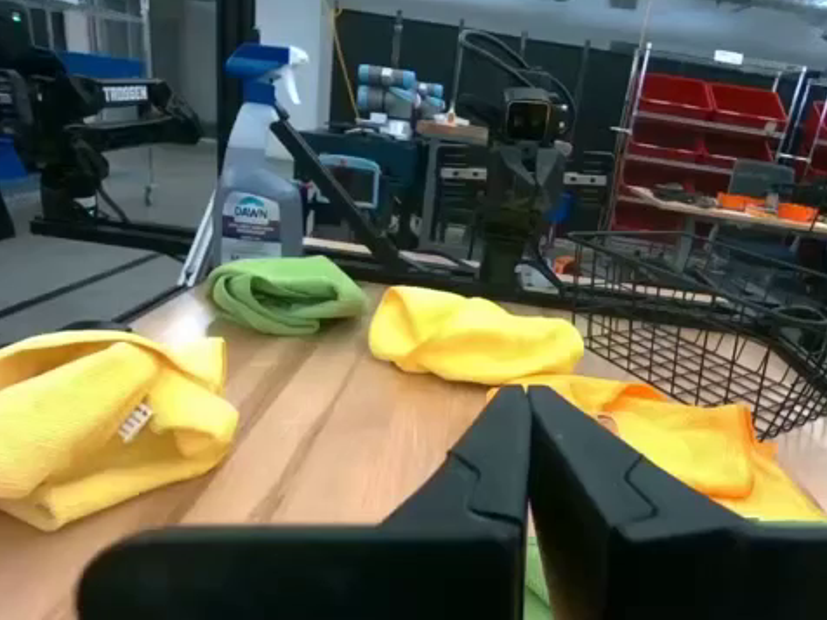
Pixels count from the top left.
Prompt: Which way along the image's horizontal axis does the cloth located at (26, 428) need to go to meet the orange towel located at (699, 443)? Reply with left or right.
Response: right

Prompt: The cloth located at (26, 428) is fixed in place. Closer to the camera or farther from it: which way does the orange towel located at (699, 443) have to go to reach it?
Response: closer

